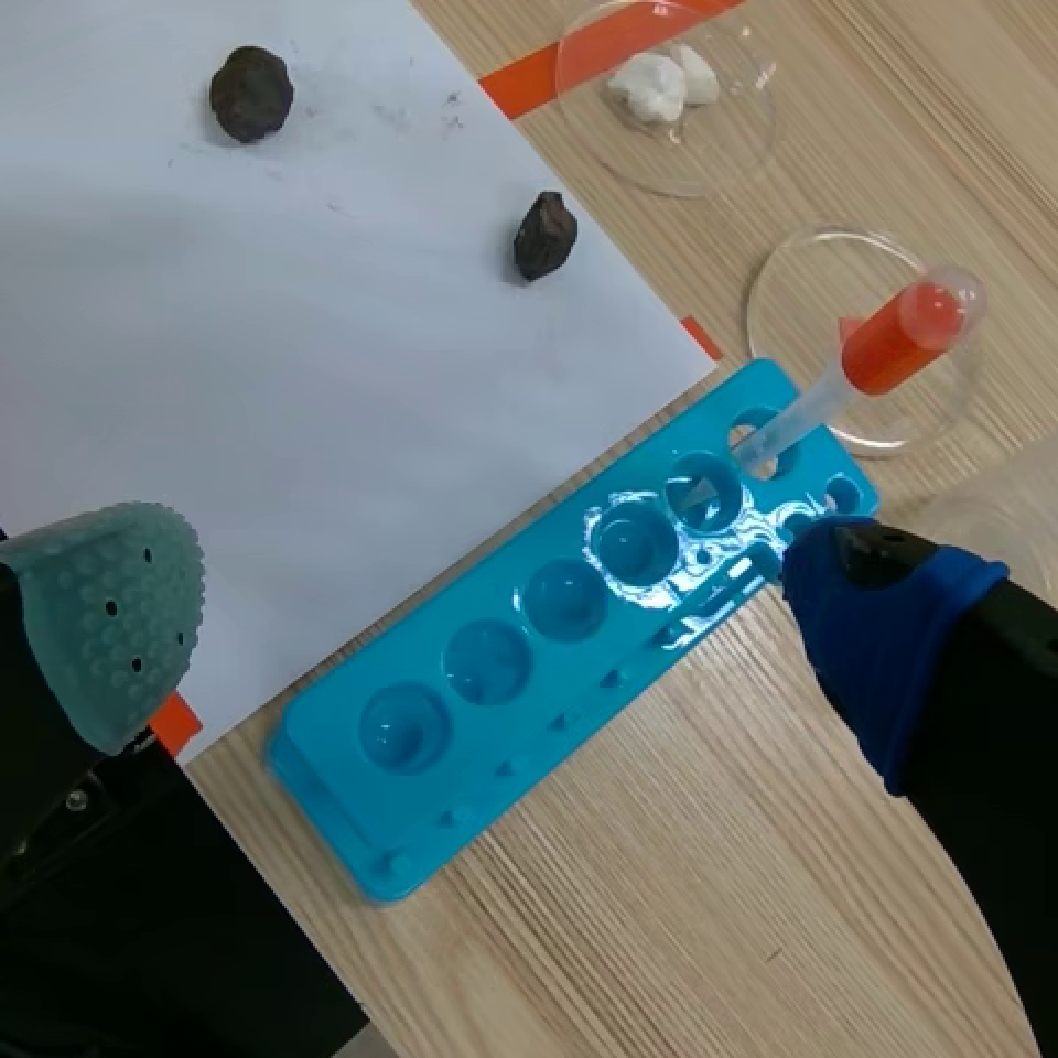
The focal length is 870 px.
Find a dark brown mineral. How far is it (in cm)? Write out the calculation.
Location: (252, 93)
Endpoints: (213, 111), (288, 73)
Size in the image = √((288 − 213)² + (111 − 73)²) = 84 px
Real size ≈ 2.7 cm
Distance = focal length × real size ÷ size in the image = 870 × 2.7 ÷ 84 = 28.0 cm
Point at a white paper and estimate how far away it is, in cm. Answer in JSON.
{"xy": [283, 340], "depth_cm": 27.2}
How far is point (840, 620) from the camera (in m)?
0.11
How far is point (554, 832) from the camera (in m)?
0.25
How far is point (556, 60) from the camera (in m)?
0.33
